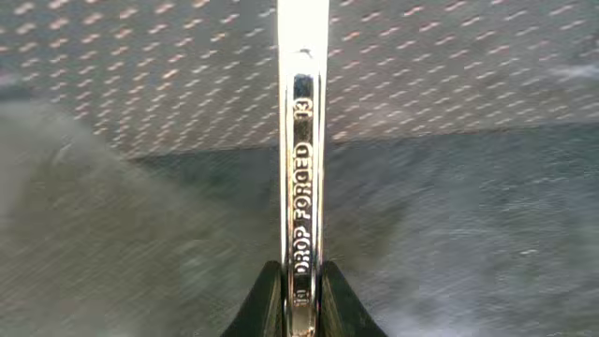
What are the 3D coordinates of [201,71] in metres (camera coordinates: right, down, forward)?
(-0.077, -0.082, 0.254)

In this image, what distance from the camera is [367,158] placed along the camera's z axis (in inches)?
12.14

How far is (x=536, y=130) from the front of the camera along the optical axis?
28.4cm

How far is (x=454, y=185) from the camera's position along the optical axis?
0.28 meters

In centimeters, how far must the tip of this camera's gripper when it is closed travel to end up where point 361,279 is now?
18.9

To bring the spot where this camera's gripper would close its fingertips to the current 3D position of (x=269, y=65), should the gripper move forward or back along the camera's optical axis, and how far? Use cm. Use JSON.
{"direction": "forward", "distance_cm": 14.7}

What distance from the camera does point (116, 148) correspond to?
1.232ft

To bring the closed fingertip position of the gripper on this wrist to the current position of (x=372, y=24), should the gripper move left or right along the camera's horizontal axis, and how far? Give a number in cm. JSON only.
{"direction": "right", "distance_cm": 5.3}

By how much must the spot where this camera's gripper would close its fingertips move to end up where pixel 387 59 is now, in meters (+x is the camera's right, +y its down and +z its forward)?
(0.071, -0.119, 0.132)

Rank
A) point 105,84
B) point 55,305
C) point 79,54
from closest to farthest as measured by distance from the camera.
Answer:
point 79,54 < point 105,84 < point 55,305

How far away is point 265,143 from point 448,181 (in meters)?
0.19

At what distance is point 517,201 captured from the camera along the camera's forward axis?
263 mm

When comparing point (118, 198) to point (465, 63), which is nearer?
point (465, 63)

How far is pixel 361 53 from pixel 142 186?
0.28 meters

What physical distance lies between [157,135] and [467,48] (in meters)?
0.31

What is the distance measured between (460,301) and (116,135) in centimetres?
38.7

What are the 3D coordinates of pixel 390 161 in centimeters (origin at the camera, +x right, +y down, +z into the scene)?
(9.7, -0.8, 30.2)

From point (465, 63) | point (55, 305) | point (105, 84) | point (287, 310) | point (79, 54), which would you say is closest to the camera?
point (287, 310)

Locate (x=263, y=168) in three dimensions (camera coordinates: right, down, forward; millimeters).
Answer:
(-32, 0, 329)

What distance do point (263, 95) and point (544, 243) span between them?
26.8 centimetres

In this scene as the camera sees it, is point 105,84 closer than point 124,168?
Yes

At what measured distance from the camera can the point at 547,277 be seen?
238 millimetres

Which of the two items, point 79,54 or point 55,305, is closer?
point 79,54

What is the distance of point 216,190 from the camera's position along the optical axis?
1.084 feet

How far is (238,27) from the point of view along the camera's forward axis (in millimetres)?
213

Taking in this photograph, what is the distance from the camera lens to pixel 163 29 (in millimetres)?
218

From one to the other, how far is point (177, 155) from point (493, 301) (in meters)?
0.34
